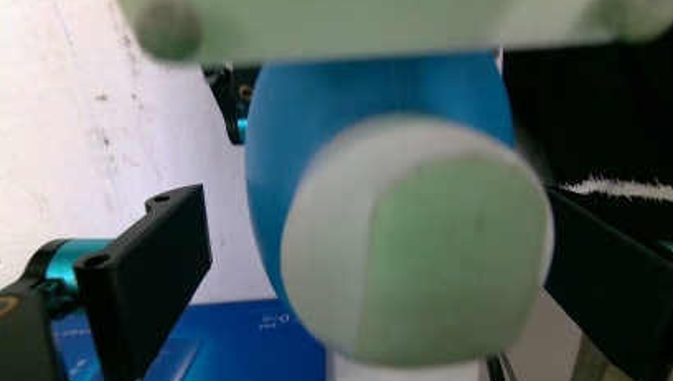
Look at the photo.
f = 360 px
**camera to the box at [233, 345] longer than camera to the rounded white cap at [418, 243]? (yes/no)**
yes

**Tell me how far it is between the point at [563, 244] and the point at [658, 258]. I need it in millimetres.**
22

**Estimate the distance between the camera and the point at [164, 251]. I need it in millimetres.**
78

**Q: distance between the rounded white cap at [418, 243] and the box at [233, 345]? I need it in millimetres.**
237

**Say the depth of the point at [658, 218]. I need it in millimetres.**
336

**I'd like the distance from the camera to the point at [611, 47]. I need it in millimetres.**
297

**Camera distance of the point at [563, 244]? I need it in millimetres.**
86

